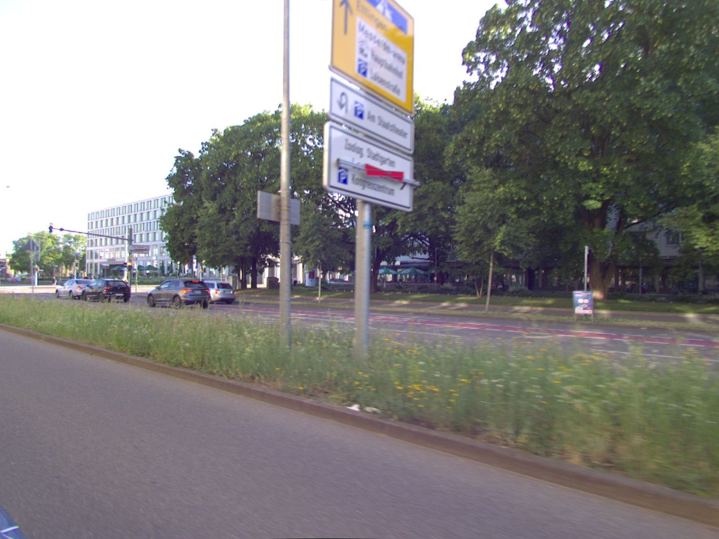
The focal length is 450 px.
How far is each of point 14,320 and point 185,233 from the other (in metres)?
27.0

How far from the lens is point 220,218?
33.9m

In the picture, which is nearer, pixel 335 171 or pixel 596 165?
pixel 335 171

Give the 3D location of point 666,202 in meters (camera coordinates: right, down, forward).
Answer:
(16.05, -3.41, 24.70)

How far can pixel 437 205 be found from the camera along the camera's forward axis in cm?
2712

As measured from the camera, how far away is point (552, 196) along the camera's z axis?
2094cm

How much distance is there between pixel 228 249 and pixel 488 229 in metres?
19.1

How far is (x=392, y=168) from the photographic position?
6.36 metres

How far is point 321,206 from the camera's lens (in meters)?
30.5

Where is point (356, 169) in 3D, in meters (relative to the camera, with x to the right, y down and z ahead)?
(-0.05, -1.23, 5.65)

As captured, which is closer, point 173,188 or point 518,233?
point 518,233

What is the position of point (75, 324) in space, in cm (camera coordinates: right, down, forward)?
(-683, 128, 1033)

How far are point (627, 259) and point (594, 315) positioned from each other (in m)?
7.72

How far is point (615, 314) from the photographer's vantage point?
22.1m

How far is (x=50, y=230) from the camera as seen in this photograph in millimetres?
36039

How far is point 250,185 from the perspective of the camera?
32487 millimetres

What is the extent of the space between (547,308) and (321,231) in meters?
13.1

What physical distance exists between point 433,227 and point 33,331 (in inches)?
829

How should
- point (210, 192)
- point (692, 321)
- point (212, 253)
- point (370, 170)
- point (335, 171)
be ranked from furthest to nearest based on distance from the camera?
point (210, 192) > point (212, 253) > point (692, 321) > point (370, 170) > point (335, 171)

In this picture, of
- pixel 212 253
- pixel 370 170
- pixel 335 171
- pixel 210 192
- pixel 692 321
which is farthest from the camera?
pixel 210 192

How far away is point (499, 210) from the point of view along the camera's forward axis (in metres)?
21.6

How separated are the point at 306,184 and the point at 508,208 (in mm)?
12271
